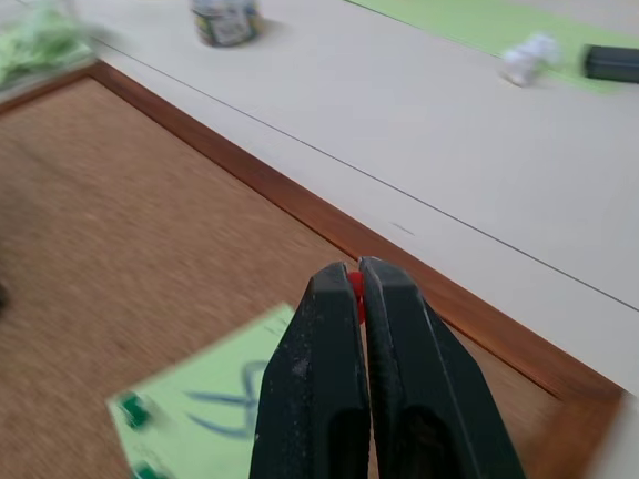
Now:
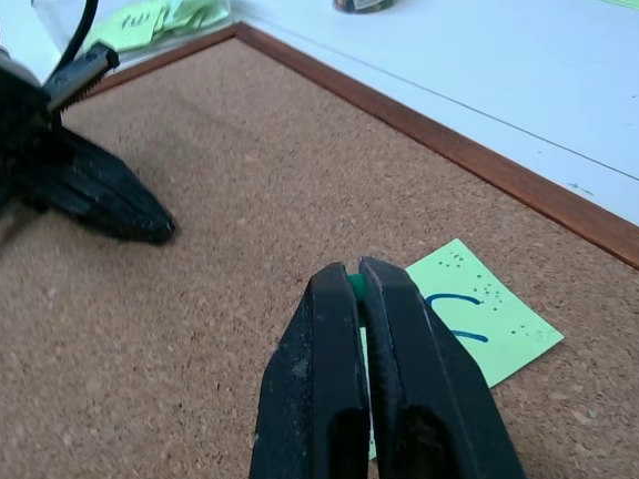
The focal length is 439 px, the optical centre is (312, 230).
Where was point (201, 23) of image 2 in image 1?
[56, 59]
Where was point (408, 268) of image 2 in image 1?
[231, 328]
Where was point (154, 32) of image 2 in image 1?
[2, 70]
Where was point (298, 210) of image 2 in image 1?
[133, 272]
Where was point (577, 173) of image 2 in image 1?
[403, 213]
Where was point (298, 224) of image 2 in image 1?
[131, 288]
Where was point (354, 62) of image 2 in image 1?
[213, 102]
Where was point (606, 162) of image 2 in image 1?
[428, 200]
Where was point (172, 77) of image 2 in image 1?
[18, 123]
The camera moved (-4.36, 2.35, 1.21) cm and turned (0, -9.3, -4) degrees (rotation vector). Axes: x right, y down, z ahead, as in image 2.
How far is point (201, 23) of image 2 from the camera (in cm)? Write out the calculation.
Match in image 1: (56, 59)
Lens distortion: small
Without the rotation = (56, 59) rotated by (0, 9.3, 4) degrees = (155, 58)
Parallax in x = 155 - 201 = -46 px
Pixels from centre = 155 - 312 = -157 px
Depth = (focal length * move right - pixels from centre * move ahead) / parallax = (439 * (-4.36) - (-157) * 1.21) / (-46) = (-1914.04 - (-189.97)) / (-46) = -1724.07 / (-46) = 37.5 cm
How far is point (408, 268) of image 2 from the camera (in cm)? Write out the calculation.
Match in image 1: (231, 328)
Lens distortion: small
Without the rotation = (231, 328) rotated by (0, 9.3, 4) degrees = (297, 323)
Parallax in x = 297 - 408 = -111 px
Pixels from centre = 297 - 312 = -15 px
Depth = (focal length * move right - pixels from centre * move ahead) / parallax = (439 * (-4.36) - (-15) * 1.21) / (-111) = (-1914.04 - (-18.15)) / (-111) = -1895.89 / (-111) = 17.1 cm
